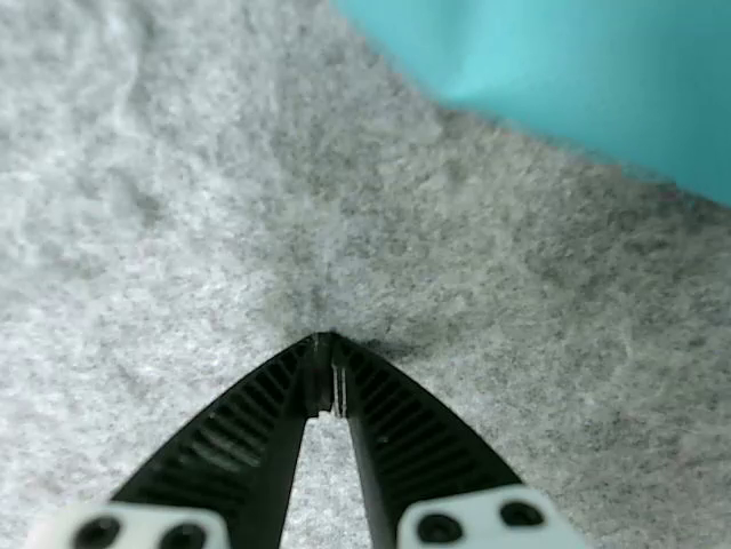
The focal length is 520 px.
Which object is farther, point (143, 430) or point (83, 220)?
point (143, 430)

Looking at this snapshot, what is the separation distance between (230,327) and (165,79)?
65 mm

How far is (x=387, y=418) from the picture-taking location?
0.319 ft

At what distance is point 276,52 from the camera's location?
10.1 cm

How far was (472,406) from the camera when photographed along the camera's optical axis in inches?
6.03

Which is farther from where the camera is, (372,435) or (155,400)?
(155,400)

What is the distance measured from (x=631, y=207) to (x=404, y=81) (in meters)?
0.06

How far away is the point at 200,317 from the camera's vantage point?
0.453 ft

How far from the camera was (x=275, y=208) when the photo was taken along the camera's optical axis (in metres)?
0.12

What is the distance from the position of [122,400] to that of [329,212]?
8.8 cm

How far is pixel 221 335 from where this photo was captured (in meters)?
0.14

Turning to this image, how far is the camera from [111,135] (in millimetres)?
110

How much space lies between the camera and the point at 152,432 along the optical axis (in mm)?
161

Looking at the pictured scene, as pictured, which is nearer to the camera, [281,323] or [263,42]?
[263,42]

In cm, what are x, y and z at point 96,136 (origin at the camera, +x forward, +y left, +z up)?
(11.0, 5.4, 2.7)

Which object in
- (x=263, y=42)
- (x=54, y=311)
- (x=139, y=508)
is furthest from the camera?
(x=54, y=311)

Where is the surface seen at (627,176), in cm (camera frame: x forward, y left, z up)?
(11.8, -6.2, 2.0)

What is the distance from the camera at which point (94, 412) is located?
156 millimetres

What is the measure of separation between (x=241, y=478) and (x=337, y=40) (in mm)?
80

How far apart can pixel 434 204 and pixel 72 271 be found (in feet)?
0.30

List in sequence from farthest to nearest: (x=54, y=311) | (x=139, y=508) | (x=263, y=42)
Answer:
(x=54, y=311) > (x=263, y=42) > (x=139, y=508)

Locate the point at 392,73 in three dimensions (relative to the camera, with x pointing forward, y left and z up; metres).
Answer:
(0.104, -0.008, 0.039)
